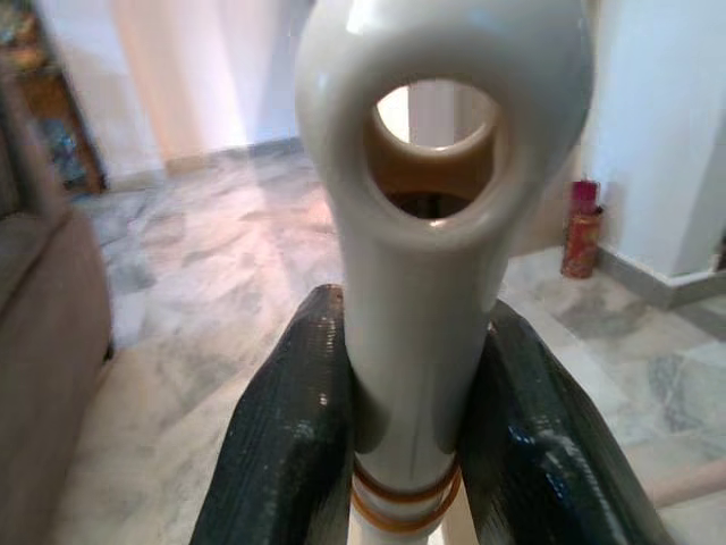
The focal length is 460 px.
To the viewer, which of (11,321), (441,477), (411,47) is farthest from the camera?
(11,321)

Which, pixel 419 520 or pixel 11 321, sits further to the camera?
pixel 11 321

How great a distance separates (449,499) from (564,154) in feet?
0.21

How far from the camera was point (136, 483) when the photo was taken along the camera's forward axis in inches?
36.96

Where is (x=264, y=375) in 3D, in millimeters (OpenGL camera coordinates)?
(-16, -15, -69)

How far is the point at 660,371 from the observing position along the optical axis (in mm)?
1069

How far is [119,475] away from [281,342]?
109.6cm

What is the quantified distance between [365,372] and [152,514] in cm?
101.3

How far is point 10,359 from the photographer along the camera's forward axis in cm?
81.9

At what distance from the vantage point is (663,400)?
1.00m

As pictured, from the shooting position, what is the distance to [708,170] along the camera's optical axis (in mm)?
1069

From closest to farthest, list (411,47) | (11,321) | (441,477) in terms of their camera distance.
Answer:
(411,47), (441,477), (11,321)

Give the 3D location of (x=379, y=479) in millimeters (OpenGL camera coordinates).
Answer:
(2, -37, -83)

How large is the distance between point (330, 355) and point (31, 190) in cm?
116.2

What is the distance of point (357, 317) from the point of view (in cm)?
6.3

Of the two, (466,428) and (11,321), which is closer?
(466,428)

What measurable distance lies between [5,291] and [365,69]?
1.02m

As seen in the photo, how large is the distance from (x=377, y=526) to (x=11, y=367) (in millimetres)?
973

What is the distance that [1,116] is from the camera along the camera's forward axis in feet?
3.05

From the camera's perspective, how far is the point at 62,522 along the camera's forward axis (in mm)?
885

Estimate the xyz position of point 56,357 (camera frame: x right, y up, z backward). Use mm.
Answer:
(-612, -166, -901)

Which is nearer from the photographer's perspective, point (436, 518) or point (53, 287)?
point (436, 518)

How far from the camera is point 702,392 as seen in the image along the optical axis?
1.01 m
